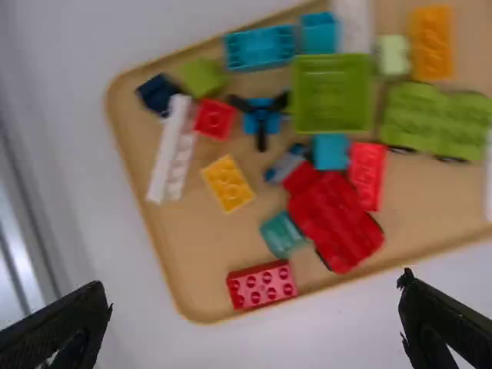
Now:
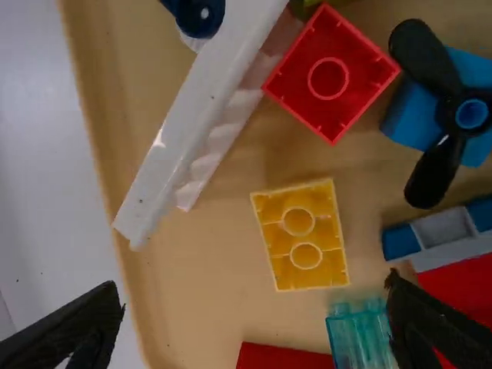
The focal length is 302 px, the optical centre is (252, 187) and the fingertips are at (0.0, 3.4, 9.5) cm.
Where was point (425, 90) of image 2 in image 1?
[246, 112]
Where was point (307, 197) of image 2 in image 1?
[224, 165]
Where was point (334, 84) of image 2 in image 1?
[217, 121]
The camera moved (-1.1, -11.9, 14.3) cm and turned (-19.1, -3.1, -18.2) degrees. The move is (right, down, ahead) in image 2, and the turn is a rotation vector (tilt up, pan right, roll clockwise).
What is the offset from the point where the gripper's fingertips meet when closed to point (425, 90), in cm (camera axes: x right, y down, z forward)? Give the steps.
Match in image 1: (246, 112)
Lens distortion: small
Without the rotation = (246, 112) rotated by (19.1, 3.1, 18.2) degrees = (308, -3)
Disparity in x = 308 − 425 = -117 px
Pixels from centre = 308 − 252 = 56 px
Depth = (focal length × move right − pixels from centre × move ahead) ÷ disparity = (302 × (-1.1) − 56 × 14.3) ÷ (-117) = (-332.2 − 800.8) ÷ (-117) = -1133 ÷ (-117) = 9.7 cm
Right of the camera = (x − centre x) × depth ÷ focal length = (425 − 252) × 9.7 ÷ 302 = 5.6 cm
Down from the camera = (y − centre y) × depth ÷ focal length = (90 − 187) × 9.7 ÷ 302 = -3.1 cm
Offset = (right, down, depth) − fingertips = (5.6, -3.1, 9.7) − (0.0, 3.4, 9.5) = (5.6, -6.5, 0.2) cm
Would closing now pinch that exact spot? no
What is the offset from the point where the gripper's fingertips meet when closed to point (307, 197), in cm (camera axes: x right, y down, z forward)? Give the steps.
Match in image 1: (224, 165)
Lens distortion: small
Without the rotation = (224, 165) rotated by (19.1, 3.1, 18.2) degrees = (264, 53)
Disparity in y = 53 − 197 = -144 px
Pixels from centre = 53 − 187 = -134 px
Depth = (focal length × move down − pixels from centre × move ahead) ÷ disparity = (302 × (-11.9) − (-134) × 14.3) ÷ (-144) = (-3593.8 − (-1916.2)) ÷ (-144) = -1677.6 ÷ (-144) = 11.6 cm
Right of the camera = (x − centre x) × depth ÷ focal length = (307 − 252) × 11.6 ÷ 302 = 2.1 cm
Down from the camera = (y − centre y) × depth ÷ focal length = (197 − 187) × 11.6 ÷ 302 = 0.4 cm
Offset = (right, down, depth) − fingertips = (2.1, 0.4, 11.6) − (0.0, 3.4, 9.5) = (2.1, -3.0, 2.1) cm
Would closing now pinch that exact spot? no
